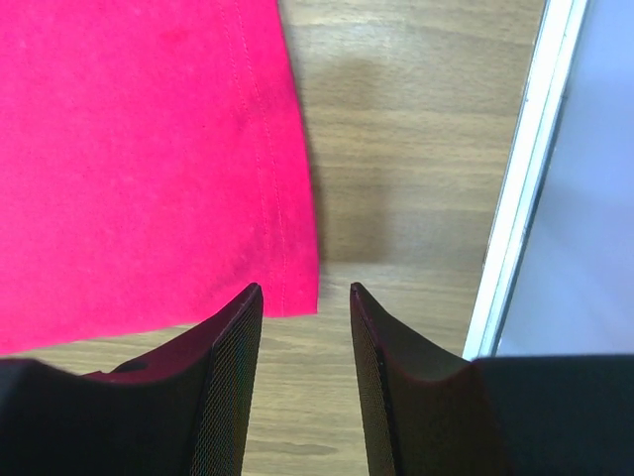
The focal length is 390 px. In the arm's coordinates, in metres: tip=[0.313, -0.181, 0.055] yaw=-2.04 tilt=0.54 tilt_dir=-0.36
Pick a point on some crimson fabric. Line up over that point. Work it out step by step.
Crimson fabric: at (155, 185)
Going straight down, the gripper lands at: (312, 252)
Error right in the picture ≈ -0.073 m
Error up in the picture ≈ 0.034 m
Picture right, in the arm's axes = (cos(yaw), sin(yaw)) = (cos(-2.04), sin(-2.04)) = (-0.452, -0.892)
Picture up, in the arm's axes = (-sin(yaw), cos(yaw)) = (0.892, -0.452)
Move = error right × picture right + error up × picture up = -0.073 × (-0.452, -0.892) + 0.034 × (0.892, -0.452) = (0.063, 0.050) m
Goal = tip + move = (0.313, -0.181) + (0.063, 0.050) = (0.376, -0.131) m
Distance to move = √(0.063² + 0.050²) = 0.080 m
Already lined up (within 0.02 m)? 0.080 ≥ 0.02, so no
